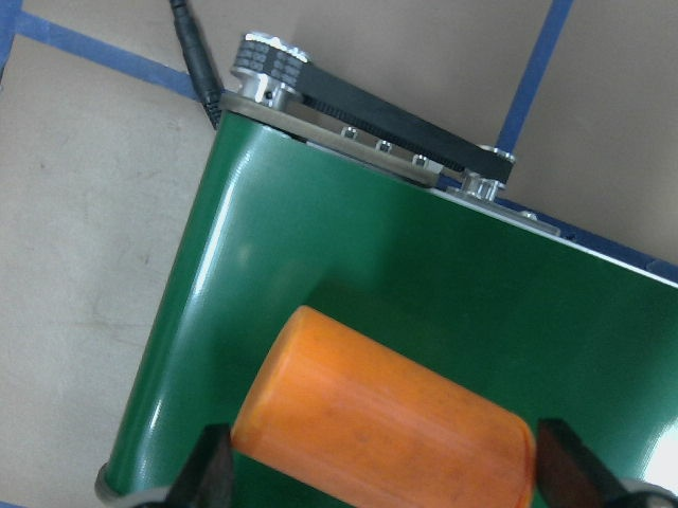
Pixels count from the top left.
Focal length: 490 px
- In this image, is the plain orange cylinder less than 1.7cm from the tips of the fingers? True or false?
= False.
